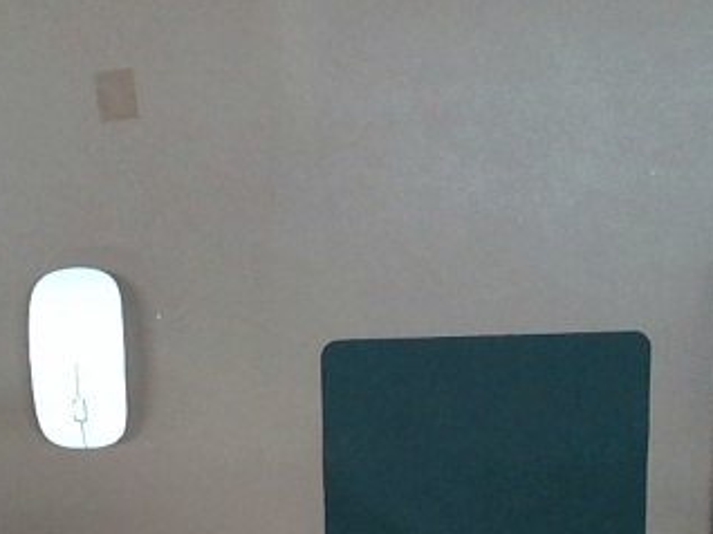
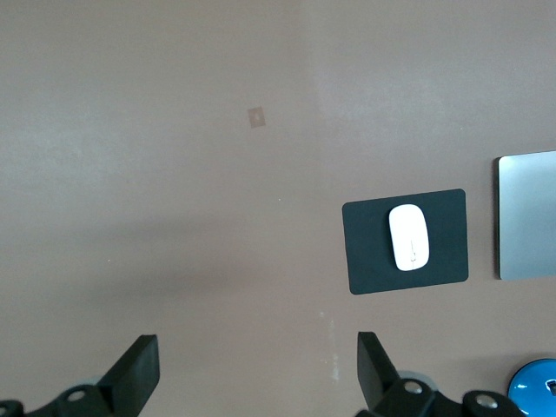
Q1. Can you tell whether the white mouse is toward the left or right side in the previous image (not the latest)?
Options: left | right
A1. left

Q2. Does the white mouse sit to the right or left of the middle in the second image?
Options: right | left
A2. right

